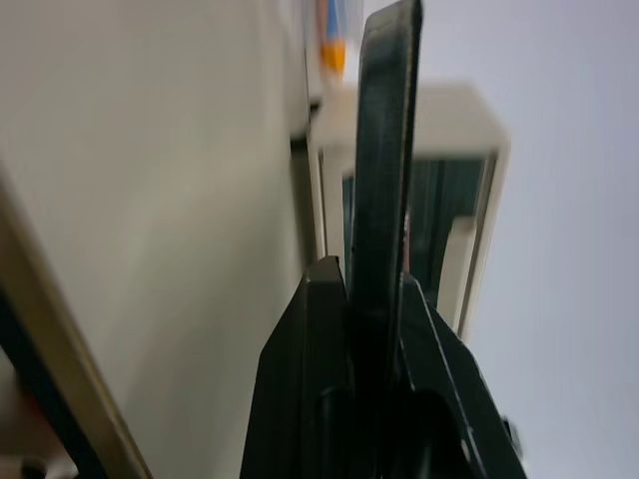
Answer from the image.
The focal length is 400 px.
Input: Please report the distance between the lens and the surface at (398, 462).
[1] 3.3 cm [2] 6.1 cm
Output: 2
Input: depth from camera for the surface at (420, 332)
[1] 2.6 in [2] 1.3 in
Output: 1
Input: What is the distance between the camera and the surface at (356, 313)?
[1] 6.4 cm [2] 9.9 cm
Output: 1
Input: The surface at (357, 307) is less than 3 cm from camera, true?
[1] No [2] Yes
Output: 1
